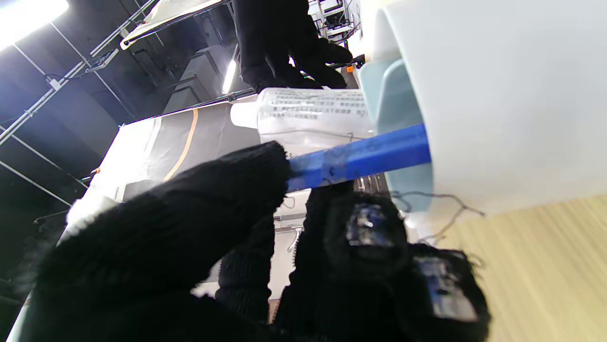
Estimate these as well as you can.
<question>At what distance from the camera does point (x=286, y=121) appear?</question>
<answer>about 15.3 cm</answer>
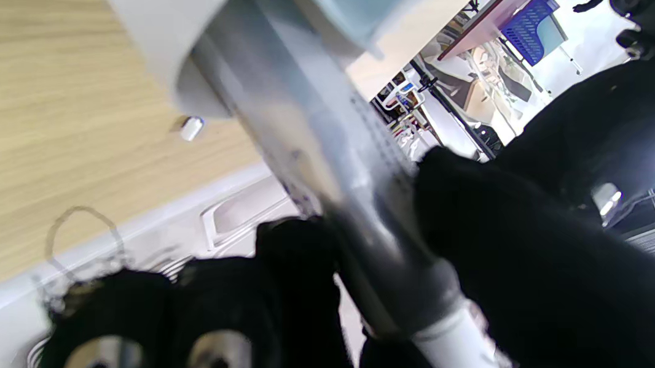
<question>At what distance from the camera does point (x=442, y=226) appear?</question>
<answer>about 7.5 cm</answer>
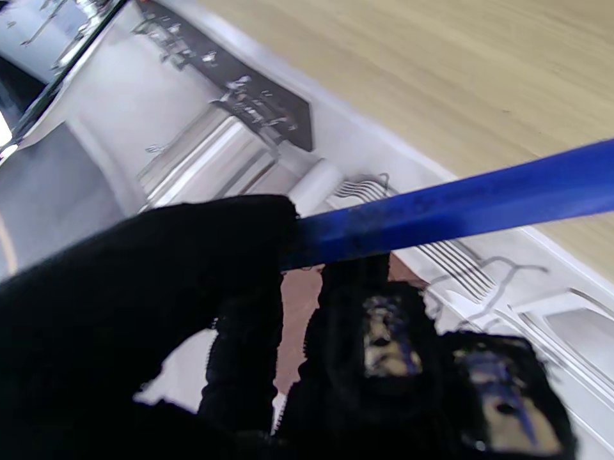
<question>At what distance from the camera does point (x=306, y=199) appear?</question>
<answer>about 59.3 cm</answer>
